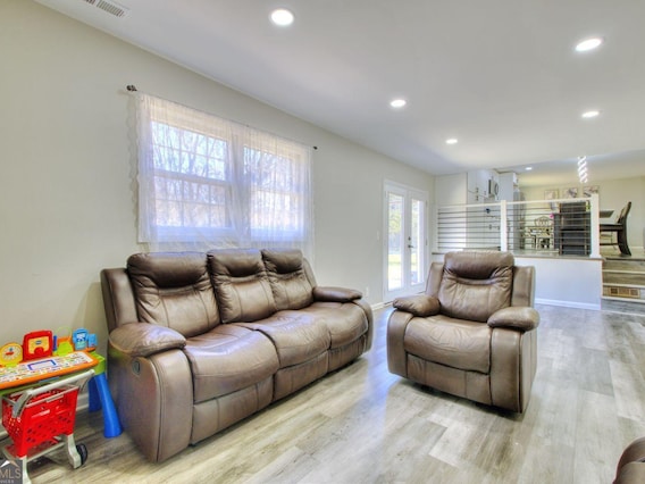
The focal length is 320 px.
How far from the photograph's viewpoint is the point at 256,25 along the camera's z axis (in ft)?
6.90

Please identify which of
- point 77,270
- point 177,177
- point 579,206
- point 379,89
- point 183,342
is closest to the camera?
point 183,342

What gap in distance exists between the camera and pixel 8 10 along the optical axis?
1812 mm

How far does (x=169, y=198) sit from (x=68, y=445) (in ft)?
5.42

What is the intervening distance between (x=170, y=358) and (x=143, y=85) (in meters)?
2.04

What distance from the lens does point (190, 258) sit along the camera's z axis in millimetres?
2390

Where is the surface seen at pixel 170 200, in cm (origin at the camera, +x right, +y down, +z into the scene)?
(-121, -33, 249)

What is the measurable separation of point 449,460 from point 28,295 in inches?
101

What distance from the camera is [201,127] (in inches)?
106

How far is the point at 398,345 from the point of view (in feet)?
8.04

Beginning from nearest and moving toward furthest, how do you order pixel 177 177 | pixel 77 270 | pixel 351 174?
1. pixel 77 270
2. pixel 177 177
3. pixel 351 174

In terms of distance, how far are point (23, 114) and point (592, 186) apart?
41.9 ft

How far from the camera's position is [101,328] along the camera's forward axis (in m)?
2.17

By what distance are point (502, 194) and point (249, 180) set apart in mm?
7309

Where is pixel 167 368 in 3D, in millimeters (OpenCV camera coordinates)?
(-772, 628, 1553)

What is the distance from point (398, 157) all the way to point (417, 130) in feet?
4.44

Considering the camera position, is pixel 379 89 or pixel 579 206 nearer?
pixel 379 89

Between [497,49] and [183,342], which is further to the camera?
[497,49]

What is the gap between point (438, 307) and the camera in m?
2.77

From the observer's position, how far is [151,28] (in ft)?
7.08

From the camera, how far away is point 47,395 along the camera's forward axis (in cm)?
151

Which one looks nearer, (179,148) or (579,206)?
(179,148)

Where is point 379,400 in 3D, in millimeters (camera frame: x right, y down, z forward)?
(397, 1108, 2236)
